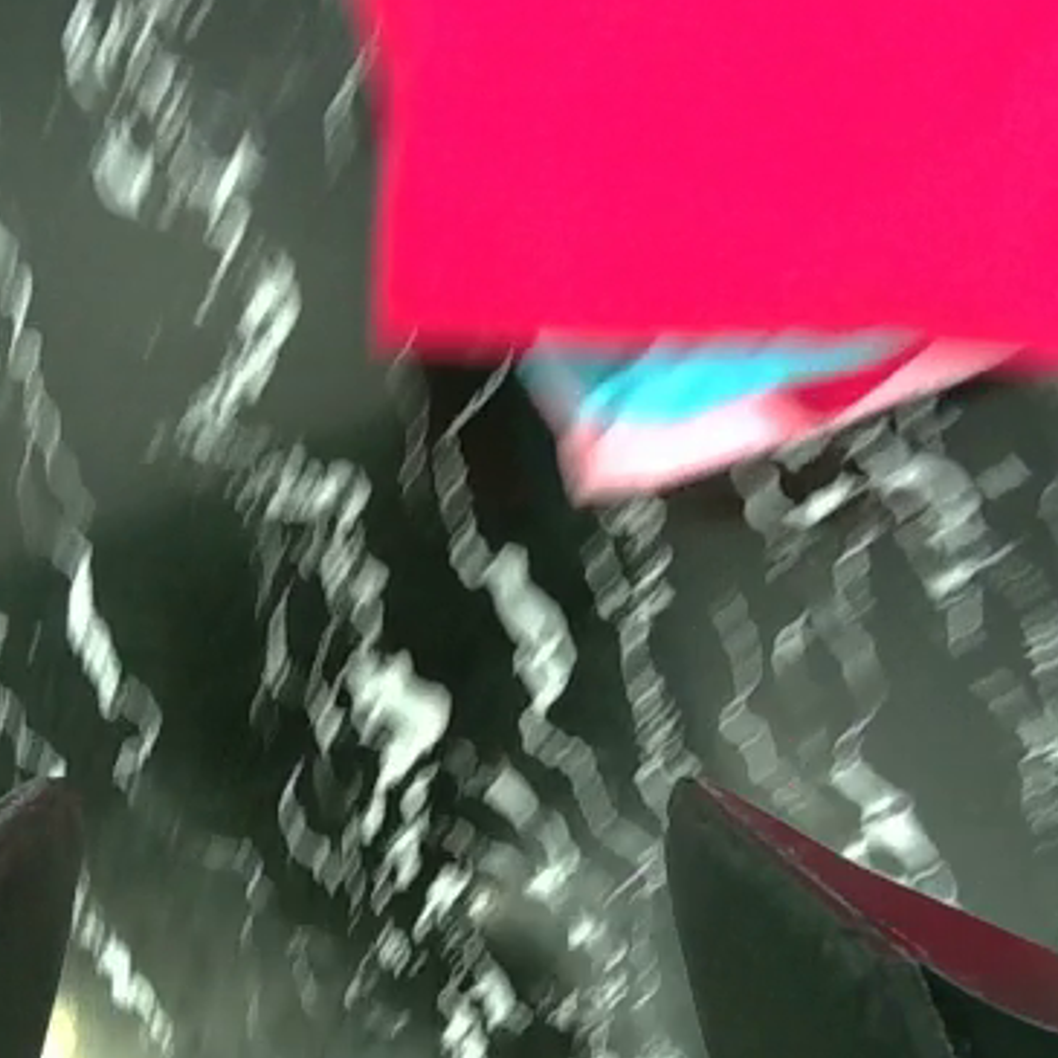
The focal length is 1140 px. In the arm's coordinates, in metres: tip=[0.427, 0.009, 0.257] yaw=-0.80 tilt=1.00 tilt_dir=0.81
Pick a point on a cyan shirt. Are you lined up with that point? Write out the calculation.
Cyan shirt: pixel (723, 384)
Where the gripper would land if it went straight down: (423, 805)
Error right in the picture ~ 0.086 m
Error up in the picture ~ 0.116 m
Picture right, in the arm's axes = (cos(yaw), sin(yaw)) = (cos(-0.80), sin(-0.80)) = (0.697, -0.717)
Picture up, in the arm's axes = (-sin(yaw), cos(yaw)) = (0.717, 0.697)
Move = error right * picture right + error up * picture up = 0.086 * (0.697, -0.717) + 0.116 * (0.717, 0.697) = (0.143, 0.019) m
New position = tip + move = (0.427, 0.009) + (0.143, 0.019) = (0.570, 0.028) m
Length of the move = sqrt(0.143**2 + 0.019**2) = 0.144 m
Lined up (within 0.02 m)? 0.144 >= 0.02, so no
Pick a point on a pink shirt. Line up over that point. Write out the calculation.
Pink shirt: pixel (691, 244)
Where the gripper would land if it went straight down: (423, 805)
Error right in the picture ~ 0.072 m
Error up in the picture ~ 0.140 m
Picture right, in the arm's axes = (cos(yaw), sin(yaw)) = (cos(-0.80), sin(-0.80)) = (0.697, -0.717)
Picture up, in the arm's axes = (-sin(yaw), cos(yaw)) = (0.717, 0.697)
Move = error right * picture right + error up * picture up = 0.072 * (0.697, -0.717) + 0.140 * (0.717, 0.697) = (0.151, 0.046) m
New position = tip + move = (0.427, 0.009) + (0.151, 0.046) = (0.578, 0.055) m
Length of the move = sqrt(0.151**2 + 0.046**2) = 0.158 m
Lined up before moving (within 0.02 m)? 0.158 >= 0.02, so no
